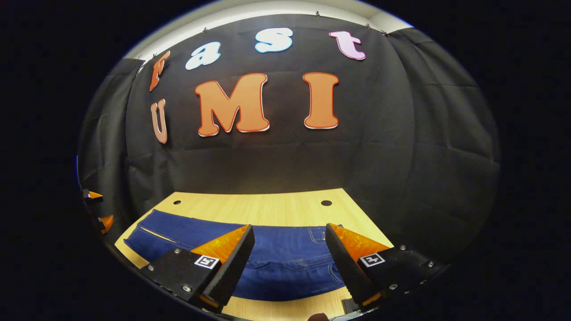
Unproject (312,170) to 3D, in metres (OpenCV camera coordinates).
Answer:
(0.118, 0.031, 0.624)

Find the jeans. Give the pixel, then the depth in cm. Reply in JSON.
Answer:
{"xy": [285, 258], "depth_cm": 29.9}

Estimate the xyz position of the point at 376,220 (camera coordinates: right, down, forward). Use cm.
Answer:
(52.0, 37.1, 63.7)

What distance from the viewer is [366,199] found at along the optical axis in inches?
25.54

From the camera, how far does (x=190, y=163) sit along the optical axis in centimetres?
59.4

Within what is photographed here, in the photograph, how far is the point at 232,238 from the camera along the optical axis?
0.109 meters

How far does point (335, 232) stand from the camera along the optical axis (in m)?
0.118

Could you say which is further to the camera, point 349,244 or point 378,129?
point 378,129

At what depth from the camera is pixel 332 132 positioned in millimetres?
560

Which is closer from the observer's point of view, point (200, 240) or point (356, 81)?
point (200, 240)

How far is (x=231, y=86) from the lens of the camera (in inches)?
18.55

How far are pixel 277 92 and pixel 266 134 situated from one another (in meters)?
0.197

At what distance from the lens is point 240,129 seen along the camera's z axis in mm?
531

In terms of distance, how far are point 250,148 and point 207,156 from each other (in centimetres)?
21.2

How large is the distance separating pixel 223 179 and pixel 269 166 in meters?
0.241

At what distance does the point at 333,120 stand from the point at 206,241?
688mm

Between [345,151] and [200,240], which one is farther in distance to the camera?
[345,151]

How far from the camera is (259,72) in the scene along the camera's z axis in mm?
462
